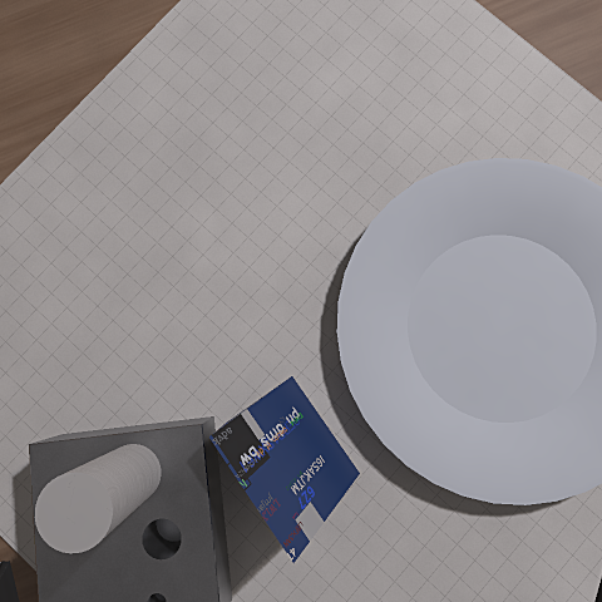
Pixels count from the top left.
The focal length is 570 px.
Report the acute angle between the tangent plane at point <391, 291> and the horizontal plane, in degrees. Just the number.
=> 23
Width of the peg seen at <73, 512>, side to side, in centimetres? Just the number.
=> 2.5
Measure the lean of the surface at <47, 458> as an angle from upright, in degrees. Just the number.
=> 90
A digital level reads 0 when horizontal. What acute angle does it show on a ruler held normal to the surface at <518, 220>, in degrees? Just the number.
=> 65
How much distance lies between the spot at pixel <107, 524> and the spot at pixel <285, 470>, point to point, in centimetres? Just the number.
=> 8.9
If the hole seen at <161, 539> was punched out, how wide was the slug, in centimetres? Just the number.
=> 1.7
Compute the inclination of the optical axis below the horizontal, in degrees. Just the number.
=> 83
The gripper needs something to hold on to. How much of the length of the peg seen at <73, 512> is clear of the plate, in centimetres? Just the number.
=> 6.8
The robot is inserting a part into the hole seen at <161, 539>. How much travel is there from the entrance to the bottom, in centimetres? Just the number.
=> 2.6
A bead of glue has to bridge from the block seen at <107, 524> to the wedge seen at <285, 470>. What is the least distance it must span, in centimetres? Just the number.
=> 0.6
